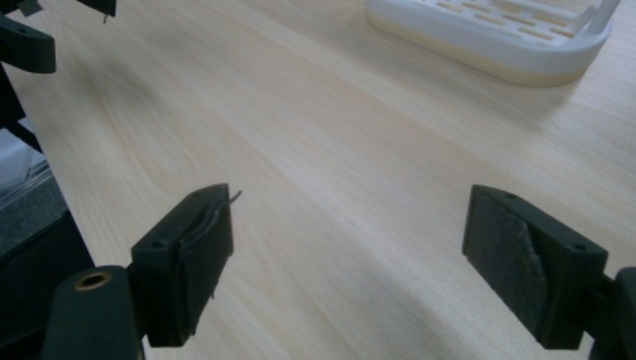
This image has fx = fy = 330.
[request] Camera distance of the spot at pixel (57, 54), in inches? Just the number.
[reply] 12.7
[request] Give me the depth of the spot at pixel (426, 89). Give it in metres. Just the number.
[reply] 0.214
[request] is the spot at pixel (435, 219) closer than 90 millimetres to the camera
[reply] No.
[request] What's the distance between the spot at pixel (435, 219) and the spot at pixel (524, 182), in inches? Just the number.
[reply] 2.0
